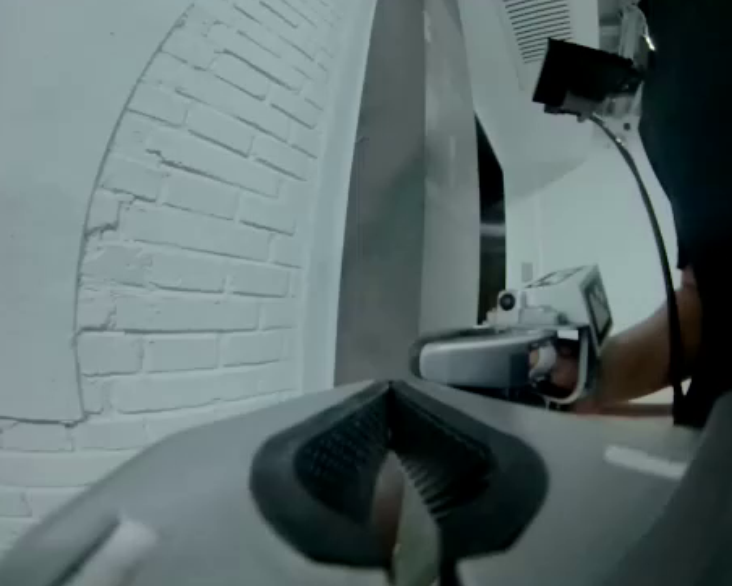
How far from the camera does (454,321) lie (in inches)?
20.56

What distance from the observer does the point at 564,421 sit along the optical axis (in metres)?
0.056

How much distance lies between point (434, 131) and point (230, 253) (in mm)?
465

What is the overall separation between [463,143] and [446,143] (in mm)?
150

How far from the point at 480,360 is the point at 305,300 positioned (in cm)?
41.1

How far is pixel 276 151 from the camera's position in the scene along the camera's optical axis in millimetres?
416

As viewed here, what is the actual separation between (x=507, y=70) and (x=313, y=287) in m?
1.939

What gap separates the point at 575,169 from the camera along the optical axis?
197.6 cm

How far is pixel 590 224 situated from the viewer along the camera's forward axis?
1.940 metres

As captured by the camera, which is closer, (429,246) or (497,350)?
(497,350)

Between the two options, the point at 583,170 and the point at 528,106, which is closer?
the point at 528,106

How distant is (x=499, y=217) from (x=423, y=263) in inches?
106.80

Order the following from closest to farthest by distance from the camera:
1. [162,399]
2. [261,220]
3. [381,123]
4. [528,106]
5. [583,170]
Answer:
[162,399]
[261,220]
[381,123]
[528,106]
[583,170]

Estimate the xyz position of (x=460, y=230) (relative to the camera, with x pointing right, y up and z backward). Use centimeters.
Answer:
(22.5, 14.5, -54.0)

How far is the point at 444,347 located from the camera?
0.486ft

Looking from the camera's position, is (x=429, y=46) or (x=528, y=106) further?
(x=528, y=106)

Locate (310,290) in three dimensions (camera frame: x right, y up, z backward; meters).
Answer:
(-0.118, 0.004, -0.510)

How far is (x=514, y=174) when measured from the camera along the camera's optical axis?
7.916 feet

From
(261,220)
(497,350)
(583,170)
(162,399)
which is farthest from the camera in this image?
(583,170)

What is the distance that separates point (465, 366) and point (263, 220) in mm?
412

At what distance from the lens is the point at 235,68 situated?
0.318 m

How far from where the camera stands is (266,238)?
1.406 feet

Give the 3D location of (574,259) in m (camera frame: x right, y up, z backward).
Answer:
(2.174, 0.293, -2.065)
